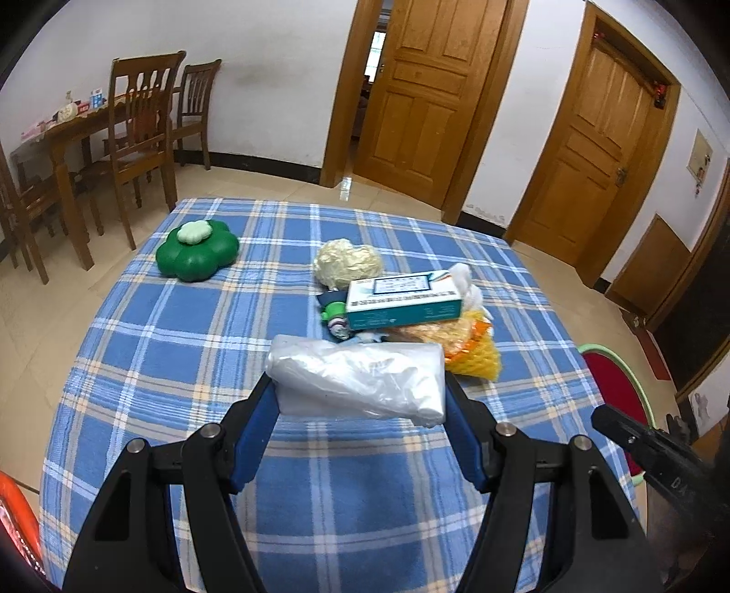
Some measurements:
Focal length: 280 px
If you stretched a string from the green clover-shaped box at x=188, y=262 straight to the teal-and-white medicine box at x=406, y=299, how long would it be in m? Answer: 0.209 m
Give me the longest visible dimension of the teal-and-white medicine box at x=406, y=299. I need it in m. Answer: 0.089 m
